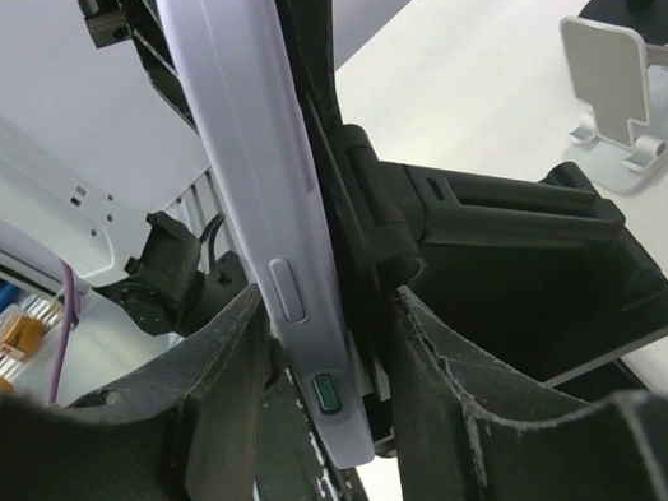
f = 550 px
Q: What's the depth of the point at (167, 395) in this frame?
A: 75 millimeters
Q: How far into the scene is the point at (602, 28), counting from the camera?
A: 322 millimeters
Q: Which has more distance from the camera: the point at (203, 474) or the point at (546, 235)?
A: The point at (546, 235)
